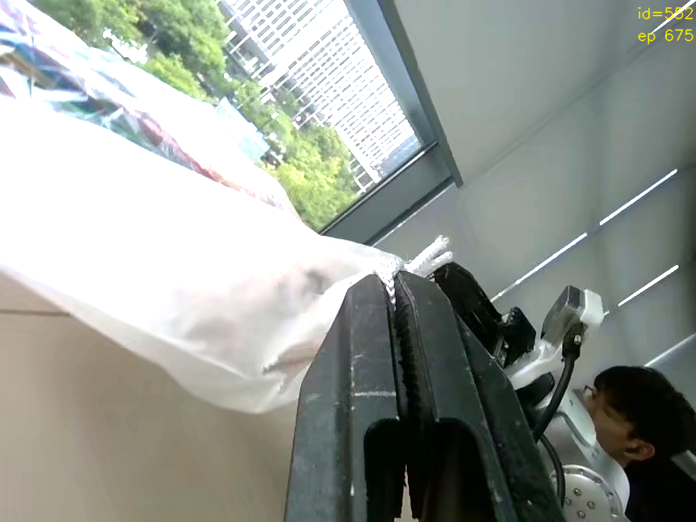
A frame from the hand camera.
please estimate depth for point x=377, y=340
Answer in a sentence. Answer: I'd estimate 71 mm.
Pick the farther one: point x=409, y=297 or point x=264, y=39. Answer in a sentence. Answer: Point x=264, y=39 sits farther back.
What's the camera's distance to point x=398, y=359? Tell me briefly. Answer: Around 72 mm.
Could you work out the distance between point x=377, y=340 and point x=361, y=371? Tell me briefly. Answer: Roughly 7 mm in a straight line.
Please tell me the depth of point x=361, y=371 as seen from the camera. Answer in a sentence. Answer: It's about 65 mm away.
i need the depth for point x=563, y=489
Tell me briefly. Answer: Around 275 mm.
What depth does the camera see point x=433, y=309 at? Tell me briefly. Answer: Around 78 mm.
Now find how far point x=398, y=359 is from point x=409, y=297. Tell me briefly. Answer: Straight line: 14 mm.
